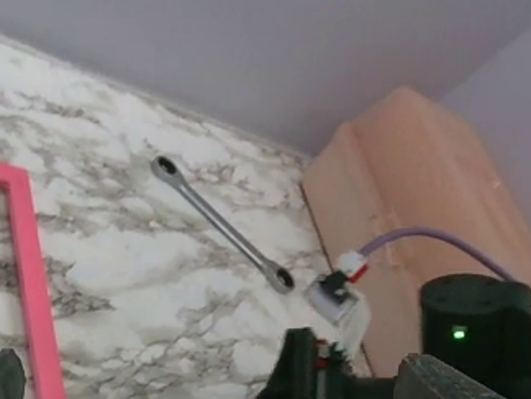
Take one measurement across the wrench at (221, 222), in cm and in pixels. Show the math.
Physical span ≈ 23.3 cm
Edges: (154, 159), (292, 289)
Span in the image = √((292 − 154)² + (289 − 159)²) = 190 px
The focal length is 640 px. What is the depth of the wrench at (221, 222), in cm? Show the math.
Depth = focal length × physical span ÷ span in the image = 640 × 23.3 ÷ 190 = 78.5 cm
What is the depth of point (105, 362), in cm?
56.9
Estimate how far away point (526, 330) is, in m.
0.38
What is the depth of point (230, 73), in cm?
86.2
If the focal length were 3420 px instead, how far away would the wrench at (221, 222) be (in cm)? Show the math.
Depth = focal length × physical span ÷ span in the image = 3420 × 23.3 ÷ 190 = 419.4 cm
